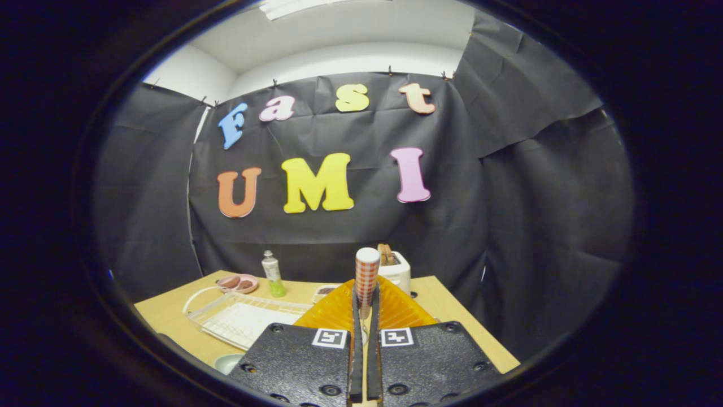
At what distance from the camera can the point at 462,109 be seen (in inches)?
32.19

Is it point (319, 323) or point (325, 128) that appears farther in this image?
point (325, 128)

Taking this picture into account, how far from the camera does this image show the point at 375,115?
85.9cm

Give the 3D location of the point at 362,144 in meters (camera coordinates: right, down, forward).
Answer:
(-0.022, -0.357, 0.851)

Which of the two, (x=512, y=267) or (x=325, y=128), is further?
(x=325, y=128)

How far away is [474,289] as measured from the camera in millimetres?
831

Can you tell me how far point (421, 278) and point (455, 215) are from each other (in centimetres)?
39.4

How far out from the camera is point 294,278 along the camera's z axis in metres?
0.801

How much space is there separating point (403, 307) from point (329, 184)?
0.800 meters

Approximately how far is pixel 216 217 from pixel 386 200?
3.187 feet

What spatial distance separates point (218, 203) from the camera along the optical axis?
78.3 cm

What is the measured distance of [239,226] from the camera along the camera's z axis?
31.31 inches

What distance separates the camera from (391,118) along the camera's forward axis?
85.4cm

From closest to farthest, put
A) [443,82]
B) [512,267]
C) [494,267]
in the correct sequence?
[512,267] < [494,267] < [443,82]

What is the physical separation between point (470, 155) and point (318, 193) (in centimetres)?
82.7

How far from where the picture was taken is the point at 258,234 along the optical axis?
2.642 feet

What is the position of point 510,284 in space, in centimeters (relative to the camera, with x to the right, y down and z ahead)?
(67.2, 40.8, 56.9)

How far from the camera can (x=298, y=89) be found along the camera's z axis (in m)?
0.824

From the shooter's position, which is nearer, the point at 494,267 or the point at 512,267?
the point at 512,267

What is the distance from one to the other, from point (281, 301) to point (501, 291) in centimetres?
100.6

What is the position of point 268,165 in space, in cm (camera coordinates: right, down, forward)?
(-51.4, -25.5, 82.3)

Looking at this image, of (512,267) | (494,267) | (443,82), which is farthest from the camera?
(443,82)

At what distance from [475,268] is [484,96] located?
3.457 feet
